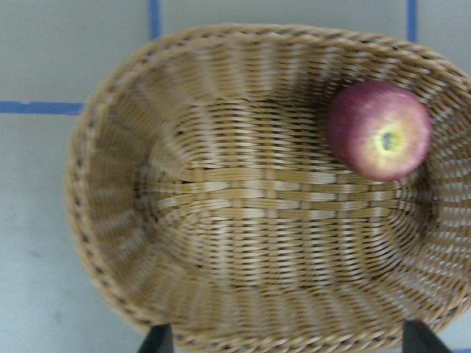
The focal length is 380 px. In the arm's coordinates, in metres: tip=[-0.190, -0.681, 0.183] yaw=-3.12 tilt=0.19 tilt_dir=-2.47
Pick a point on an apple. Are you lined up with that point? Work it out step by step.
Apple: at (379, 125)
Where the gripper would land: (240, 260)
Gap right in the picture ≈ 0.094 m
Gap up in the picture ≈ 0.107 m
Picture right, in the arm's axes = (cos(yaw), sin(yaw)) = (cos(-3.12), sin(-3.12)) = (-1.000, -0.022)
Picture up, in the arm's axes = (-sin(yaw), cos(yaw)) = (0.022, -1.000)
Move = gap right × picture right + gap up × picture up = 0.094 × (-1.000, -0.022) + 0.107 × (0.022, -1.000) = (-0.092, -0.109) m
Target = tip + move = (-0.190, -0.681) + (-0.092, -0.109) = (-0.282, -0.790) m
Length of the move = √((-0.092)² + (-0.109)²) = 0.143 m
Lined up (within 0.02 m)? 0.143 ≥ 0.02, so no
